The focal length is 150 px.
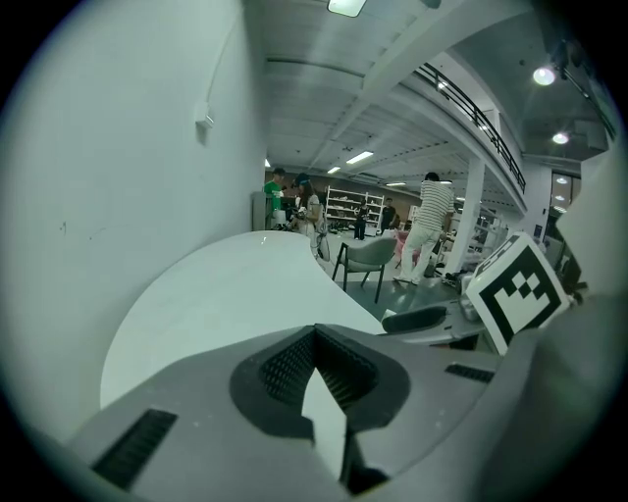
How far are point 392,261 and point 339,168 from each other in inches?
135.92

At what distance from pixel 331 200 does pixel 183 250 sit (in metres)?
4.998

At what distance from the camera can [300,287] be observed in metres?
0.416

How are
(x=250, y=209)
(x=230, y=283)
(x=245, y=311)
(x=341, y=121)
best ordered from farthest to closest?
(x=341, y=121), (x=250, y=209), (x=230, y=283), (x=245, y=311)

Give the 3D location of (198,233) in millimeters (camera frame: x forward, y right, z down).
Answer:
(575, -515, -88)

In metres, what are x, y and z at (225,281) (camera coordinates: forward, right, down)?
(0.385, -0.249, 0.083)

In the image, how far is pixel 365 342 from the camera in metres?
0.068

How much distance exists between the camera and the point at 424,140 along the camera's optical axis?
7.253 ft

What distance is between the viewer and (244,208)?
1.287 m

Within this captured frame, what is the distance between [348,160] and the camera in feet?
11.742

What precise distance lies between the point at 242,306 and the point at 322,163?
18.511 feet

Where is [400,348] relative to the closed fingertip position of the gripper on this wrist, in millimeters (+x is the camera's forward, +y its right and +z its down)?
(-52, 35, -7)

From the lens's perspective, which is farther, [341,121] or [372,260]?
[341,121]

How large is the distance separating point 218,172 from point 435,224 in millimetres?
2430

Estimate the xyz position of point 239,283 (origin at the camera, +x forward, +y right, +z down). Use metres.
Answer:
(0.390, -0.204, 0.087)

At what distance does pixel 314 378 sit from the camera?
7.46 inches

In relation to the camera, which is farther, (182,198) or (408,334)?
(182,198)

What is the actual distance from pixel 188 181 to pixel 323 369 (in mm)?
710

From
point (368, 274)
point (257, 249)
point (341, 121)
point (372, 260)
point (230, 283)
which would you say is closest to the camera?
point (230, 283)

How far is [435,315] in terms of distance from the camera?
14.8 centimetres

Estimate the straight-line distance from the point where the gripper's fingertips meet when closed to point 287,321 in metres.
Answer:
0.214

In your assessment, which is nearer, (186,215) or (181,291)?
(181,291)

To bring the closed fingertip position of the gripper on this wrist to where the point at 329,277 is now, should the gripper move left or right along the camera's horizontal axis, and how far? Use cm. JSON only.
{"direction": "right", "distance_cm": 4.9}

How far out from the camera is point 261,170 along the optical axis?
186.9cm

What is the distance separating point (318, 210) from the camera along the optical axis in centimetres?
185.1

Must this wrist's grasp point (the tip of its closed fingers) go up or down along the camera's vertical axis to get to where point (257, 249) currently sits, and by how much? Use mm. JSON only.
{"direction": "up", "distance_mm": 70}

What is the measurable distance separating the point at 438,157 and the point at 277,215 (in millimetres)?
4178
